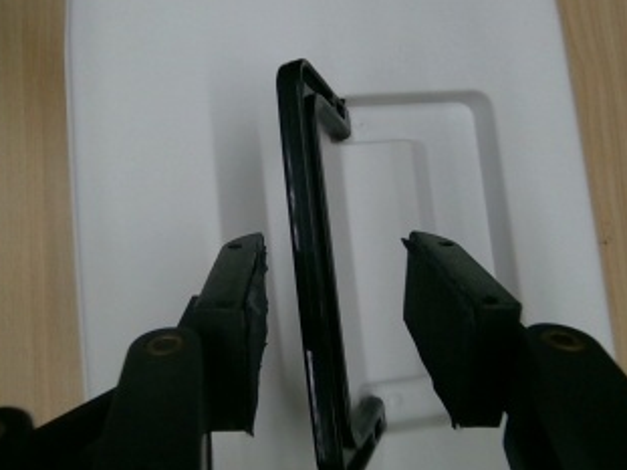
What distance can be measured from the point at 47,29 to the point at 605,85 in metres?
0.390

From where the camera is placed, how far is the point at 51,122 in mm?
270

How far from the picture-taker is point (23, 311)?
25.8 cm

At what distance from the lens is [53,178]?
26.7 centimetres

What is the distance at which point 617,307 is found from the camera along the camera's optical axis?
0.313 meters

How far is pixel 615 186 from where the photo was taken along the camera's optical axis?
1.055 ft

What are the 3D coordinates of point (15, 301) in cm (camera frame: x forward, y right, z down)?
(25.8, -18.0, 4.0)

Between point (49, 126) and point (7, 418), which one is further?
point (49, 126)

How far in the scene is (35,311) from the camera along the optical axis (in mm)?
259

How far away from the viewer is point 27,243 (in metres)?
0.262

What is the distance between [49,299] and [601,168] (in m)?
0.384

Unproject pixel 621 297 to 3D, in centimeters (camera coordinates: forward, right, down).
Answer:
(31.4, 21.8, 4.4)

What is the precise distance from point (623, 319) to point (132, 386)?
1.162 ft

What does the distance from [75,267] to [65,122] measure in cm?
9.2

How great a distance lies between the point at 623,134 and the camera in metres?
0.326

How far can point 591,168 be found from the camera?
12.58 inches

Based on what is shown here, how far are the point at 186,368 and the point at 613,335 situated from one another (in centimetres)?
34.1

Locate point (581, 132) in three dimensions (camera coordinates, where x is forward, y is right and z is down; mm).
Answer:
(321, 194, -74)

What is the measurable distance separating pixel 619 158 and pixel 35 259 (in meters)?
0.404

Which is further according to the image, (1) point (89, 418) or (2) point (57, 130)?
(2) point (57, 130)
